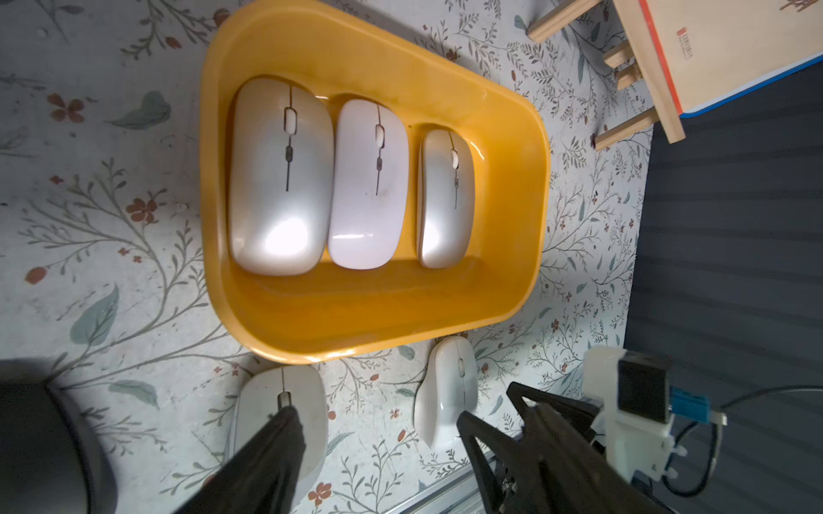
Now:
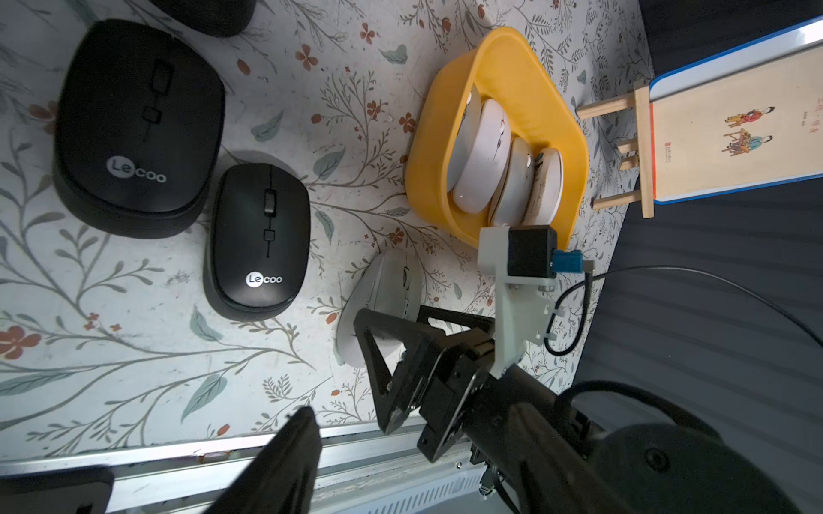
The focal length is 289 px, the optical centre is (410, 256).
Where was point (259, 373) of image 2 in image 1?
out of view
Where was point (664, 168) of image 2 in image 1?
[684, 68]
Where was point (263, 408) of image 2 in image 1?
out of view
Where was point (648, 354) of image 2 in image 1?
[717, 302]
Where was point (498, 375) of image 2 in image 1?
moved
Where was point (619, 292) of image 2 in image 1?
[661, 230]
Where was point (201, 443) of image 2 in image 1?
out of view
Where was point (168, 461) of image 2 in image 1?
out of view
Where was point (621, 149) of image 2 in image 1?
[611, 62]
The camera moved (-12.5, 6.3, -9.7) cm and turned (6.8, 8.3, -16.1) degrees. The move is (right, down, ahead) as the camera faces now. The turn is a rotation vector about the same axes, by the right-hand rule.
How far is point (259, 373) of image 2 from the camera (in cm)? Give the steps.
In image 1: out of view, so can't triangulate
Depth ≈ 21.6 cm
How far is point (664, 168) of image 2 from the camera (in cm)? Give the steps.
In image 1: (684, 68)
Lens distortion: small, but non-square pixels can throw off triangulation
Depth ≈ 43.5 cm
